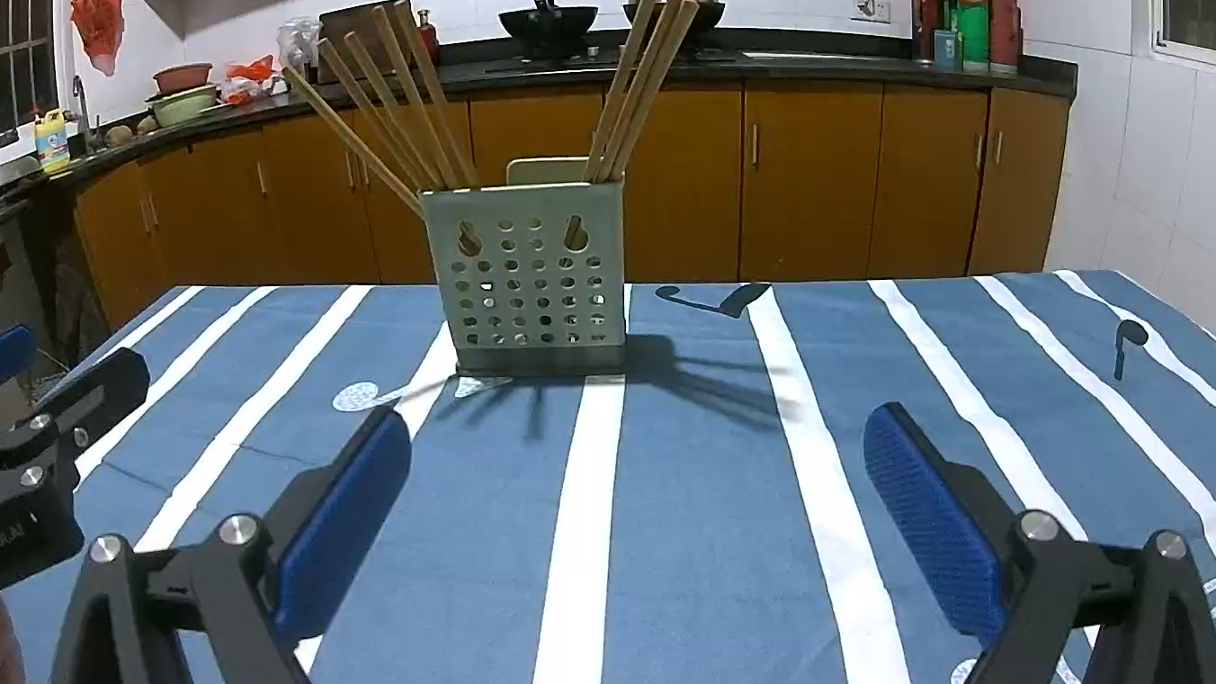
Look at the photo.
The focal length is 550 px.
Query: How wide does the holder measure, in m?
Result: 0.128
Query: How much is the distance from the thin wooden stick seen at (624, 64) to the holder seen at (530, 303), in m?
Result: 0.172
Query: From the camera, how far is the thin wooden stick seen at (624, 64), in m?
Result: 0.289
